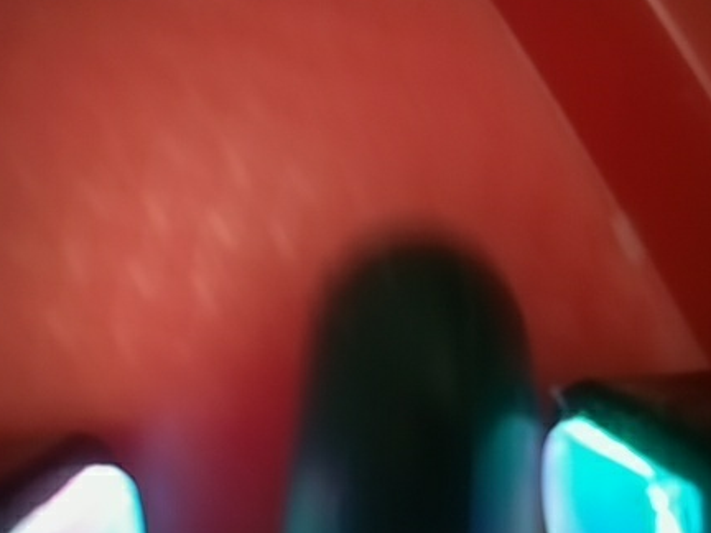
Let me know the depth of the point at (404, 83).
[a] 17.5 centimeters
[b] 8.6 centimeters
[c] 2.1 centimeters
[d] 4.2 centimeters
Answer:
b
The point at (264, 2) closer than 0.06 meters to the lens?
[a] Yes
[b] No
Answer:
b
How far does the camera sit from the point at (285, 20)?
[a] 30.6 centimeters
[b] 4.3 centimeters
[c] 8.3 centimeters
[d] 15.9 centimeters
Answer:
c
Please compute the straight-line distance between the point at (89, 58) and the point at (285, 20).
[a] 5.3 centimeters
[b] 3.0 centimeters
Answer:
b
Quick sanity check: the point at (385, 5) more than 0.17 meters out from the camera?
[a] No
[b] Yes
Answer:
a
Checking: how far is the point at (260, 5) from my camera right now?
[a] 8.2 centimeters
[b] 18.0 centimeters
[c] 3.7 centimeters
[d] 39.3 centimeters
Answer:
a
